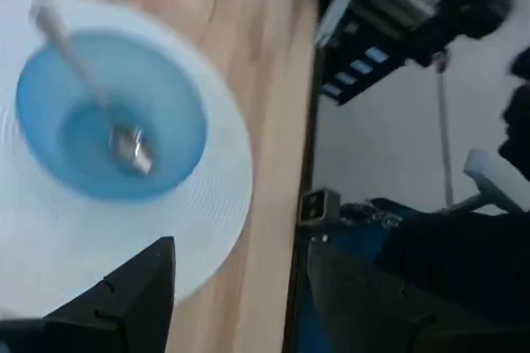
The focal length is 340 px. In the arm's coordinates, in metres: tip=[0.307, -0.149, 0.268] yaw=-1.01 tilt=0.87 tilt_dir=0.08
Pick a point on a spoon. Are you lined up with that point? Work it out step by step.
Spoon: pixel (130, 148)
Where the gripper would land if it went straight down: (91, 310)
Gap right in the picture: about 0.018 m
Gap up in the picture: about 0.171 m
Picture right, in the arm's axes = (cos(yaw), sin(yaw)) = (cos(-1.01), sin(-1.01)) = (0.532, -0.847)
Picture up, in the arm's axes = (-sin(yaw), cos(yaw)) = (0.847, 0.532)
Move = gap right * picture right + gap up * picture up = 0.018 * (0.532, -0.847) + 0.171 * (0.847, 0.532) = (0.154, 0.076) m
New position = tip + move = (0.307, -0.149) + (0.154, 0.076) = (0.461, -0.073) m
Distance to move = sqrt(0.154^2 + 0.076^2) = 0.172 m
Lined up (within 0.02 m)? 0.172 >= 0.02, so no
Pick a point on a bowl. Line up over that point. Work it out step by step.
Bowl: pixel (65, 123)
Where the gripper would land if it went straight down: (91, 310)
Gap right in the picture: about -0.053 m
Gap up in the picture: about 0.184 m
Picture right, in the arm's axes = (cos(yaw), sin(yaw)) = (cos(-1.01), sin(-1.01)) = (0.532, -0.847)
Picture up, in the arm's axes = (-sin(yaw), cos(yaw)) = (0.847, 0.532)
Move = gap right * picture right + gap up * picture up = -0.053 * (0.532, -0.847) + 0.184 * (0.847, 0.532) = (0.128, 0.143) m
New position = tip + move = (0.307, -0.149) + (0.128, 0.143) = (0.435, -0.006) m
Distance to move = sqrt(0.128^2 + 0.143^2) = 0.192 m
Lined up already (within 0.02 m)? 0.192 >= 0.02, so no
